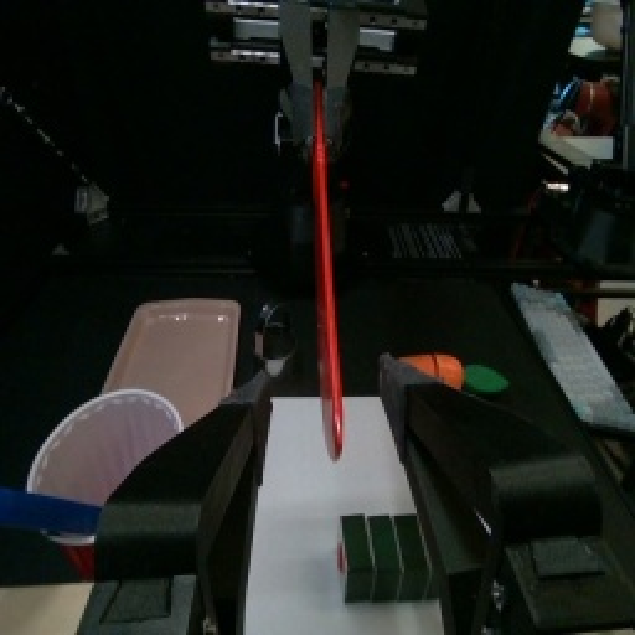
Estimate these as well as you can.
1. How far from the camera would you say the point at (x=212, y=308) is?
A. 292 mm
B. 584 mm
B
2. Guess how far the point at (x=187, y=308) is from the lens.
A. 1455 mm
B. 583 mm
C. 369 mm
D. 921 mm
B
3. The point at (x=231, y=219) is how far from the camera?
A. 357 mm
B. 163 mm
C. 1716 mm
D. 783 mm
D
